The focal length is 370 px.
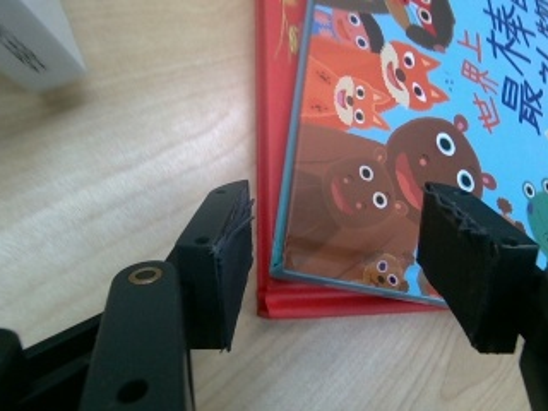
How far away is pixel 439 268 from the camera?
88 millimetres

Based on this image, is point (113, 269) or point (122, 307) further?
point (113, 269)

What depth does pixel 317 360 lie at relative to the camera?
12.0 cm

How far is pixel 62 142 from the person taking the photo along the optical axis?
11.0 centimetres

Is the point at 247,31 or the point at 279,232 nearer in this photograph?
the point at 279,232

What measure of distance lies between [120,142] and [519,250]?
0.108 meters

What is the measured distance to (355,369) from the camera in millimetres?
124

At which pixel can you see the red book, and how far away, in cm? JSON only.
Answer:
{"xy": [273, 154], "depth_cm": 12.3}

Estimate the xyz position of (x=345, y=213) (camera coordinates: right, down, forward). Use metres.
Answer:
(0.024, 0.003, 0.125)

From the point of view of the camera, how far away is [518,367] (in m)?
0.150

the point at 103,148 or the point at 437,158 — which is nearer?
the point at 103,148

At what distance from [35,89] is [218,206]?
63mm

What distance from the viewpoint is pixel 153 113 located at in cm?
12.2

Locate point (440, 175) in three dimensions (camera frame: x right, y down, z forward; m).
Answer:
(0.065, -0.012, 0.140)

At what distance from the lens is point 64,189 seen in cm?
10.7

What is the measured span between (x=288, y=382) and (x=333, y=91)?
10.0cm

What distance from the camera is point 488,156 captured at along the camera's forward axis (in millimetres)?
158

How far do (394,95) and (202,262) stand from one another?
0.107 m
